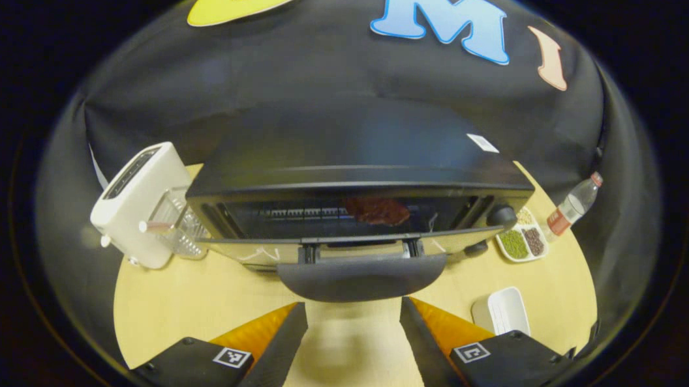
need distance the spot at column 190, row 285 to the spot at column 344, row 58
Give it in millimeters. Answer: 555 millimeters
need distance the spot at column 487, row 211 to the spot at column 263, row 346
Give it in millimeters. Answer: 209 millimeters
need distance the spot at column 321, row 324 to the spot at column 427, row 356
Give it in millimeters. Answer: 180 millimeters
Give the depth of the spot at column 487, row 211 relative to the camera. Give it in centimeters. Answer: 16.2 centimeters
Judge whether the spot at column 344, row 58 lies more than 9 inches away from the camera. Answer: yes
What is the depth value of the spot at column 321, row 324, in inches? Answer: 8.0 inches
